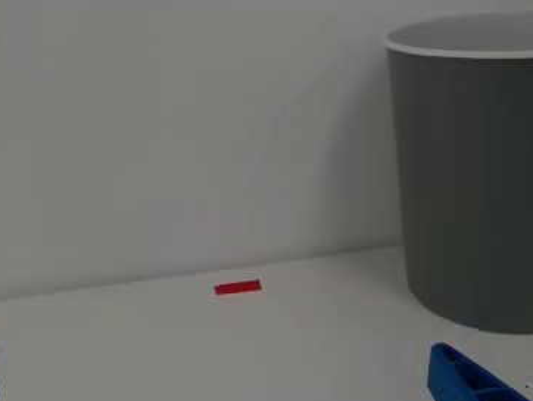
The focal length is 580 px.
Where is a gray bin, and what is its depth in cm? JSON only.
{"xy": [485, 131], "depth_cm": 40.2}
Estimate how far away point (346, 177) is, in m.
0.588
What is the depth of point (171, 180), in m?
0.570
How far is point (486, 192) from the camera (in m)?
0.424
